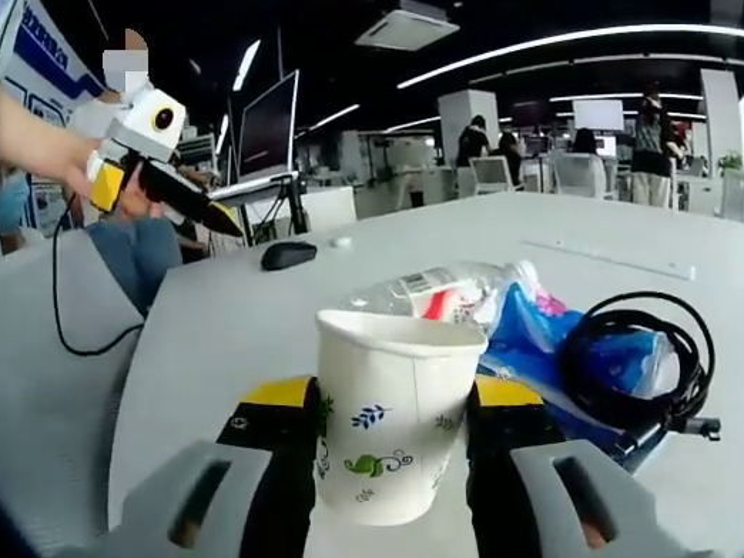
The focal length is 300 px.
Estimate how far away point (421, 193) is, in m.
4.888
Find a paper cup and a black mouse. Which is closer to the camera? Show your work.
Paper cup: pixel (396, 374), depth ≈ 7.7 cm
Black mouse: pixel (282, 254), depth ≈ 47.0 cm
Comparison: 7.7 < 47.0
Closer to the camera: paper cup
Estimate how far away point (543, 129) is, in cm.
310.4
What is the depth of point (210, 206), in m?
0.257
